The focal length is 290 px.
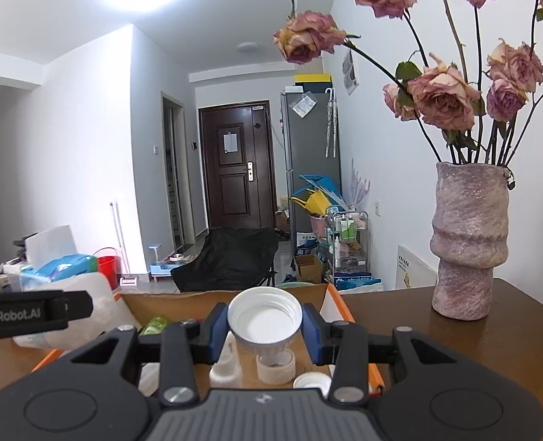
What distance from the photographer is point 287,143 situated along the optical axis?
2.907 meters

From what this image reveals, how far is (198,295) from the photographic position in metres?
0.404

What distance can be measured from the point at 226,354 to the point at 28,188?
378.7 cm

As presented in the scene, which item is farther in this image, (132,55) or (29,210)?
(29,210)

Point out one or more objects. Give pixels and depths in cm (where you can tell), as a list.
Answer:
- cardboard box (225, 298)
- bumpy purple vase (466, 249): 34.3 cm
- white cap (264, 321): 12.6 cm

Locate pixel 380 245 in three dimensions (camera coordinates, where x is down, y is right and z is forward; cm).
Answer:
(14.5, 67.2, 169.4)

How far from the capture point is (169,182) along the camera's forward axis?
3535 mm

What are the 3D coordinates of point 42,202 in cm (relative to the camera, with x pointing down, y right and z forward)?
(-26.5, -266.3, 261.2)

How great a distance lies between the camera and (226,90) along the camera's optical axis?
14.400 ft

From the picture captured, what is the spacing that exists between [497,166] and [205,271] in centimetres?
156.0

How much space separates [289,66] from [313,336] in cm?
469.9

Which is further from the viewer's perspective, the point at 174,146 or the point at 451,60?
the point at 174,146

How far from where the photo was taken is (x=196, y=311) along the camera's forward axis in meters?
0.407

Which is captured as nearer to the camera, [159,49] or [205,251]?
[205,251]

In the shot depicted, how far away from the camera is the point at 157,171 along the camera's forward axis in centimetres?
310.1

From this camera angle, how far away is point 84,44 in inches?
90.18

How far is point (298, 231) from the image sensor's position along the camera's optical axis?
3024 millimetres

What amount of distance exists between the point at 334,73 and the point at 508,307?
2.758 metres
